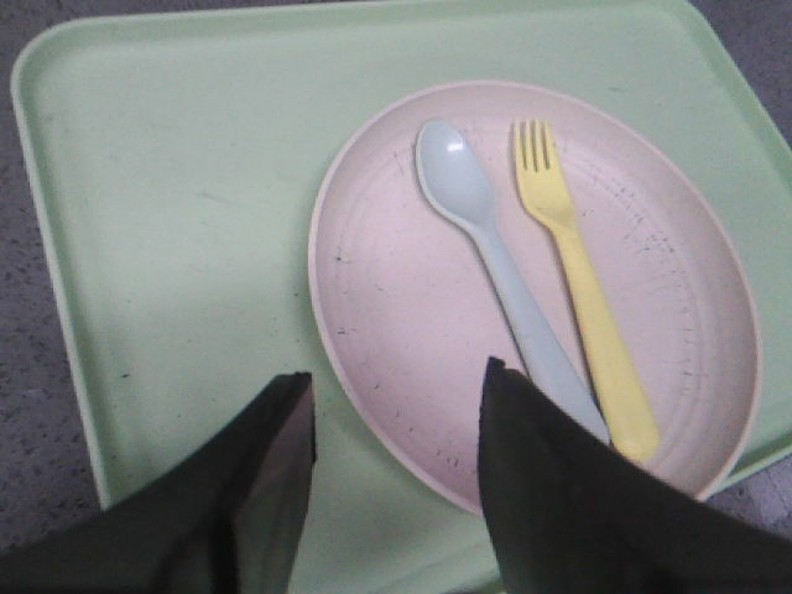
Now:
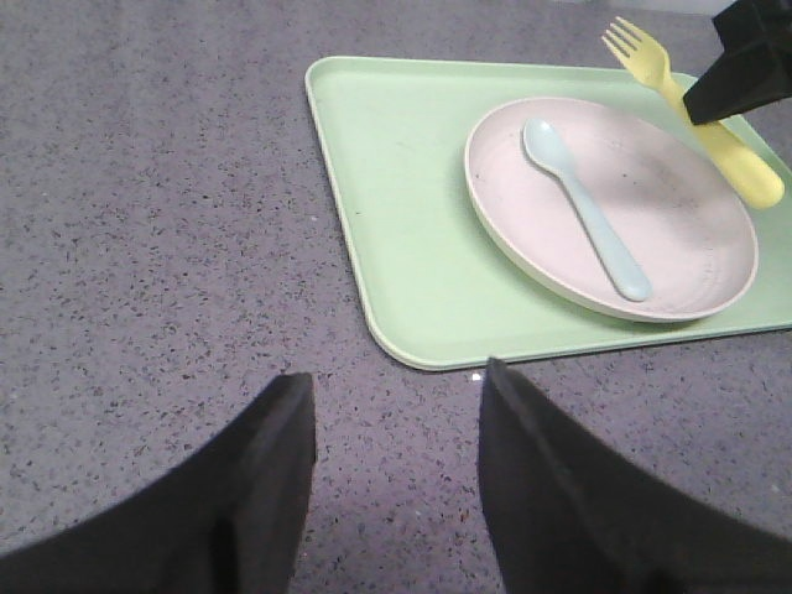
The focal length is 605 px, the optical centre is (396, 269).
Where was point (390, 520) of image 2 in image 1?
out of view
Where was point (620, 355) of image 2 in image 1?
hidden
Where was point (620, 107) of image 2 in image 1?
[562, 60]
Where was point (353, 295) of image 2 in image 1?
hidden
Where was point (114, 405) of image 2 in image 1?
out of view
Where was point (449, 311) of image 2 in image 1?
hidden
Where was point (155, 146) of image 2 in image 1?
out of view
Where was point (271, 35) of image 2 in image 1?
out of view
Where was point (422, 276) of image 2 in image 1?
hidden
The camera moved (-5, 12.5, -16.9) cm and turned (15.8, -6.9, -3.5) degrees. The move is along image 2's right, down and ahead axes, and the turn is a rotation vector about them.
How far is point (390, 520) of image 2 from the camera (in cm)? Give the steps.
Match in image 1: out of view, so can't triangulate
Depth ≈ 26.6 cm
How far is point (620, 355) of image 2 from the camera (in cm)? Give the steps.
Match in image 1: hidden, so can't triangulate
Depth ≈ 35.3 cm
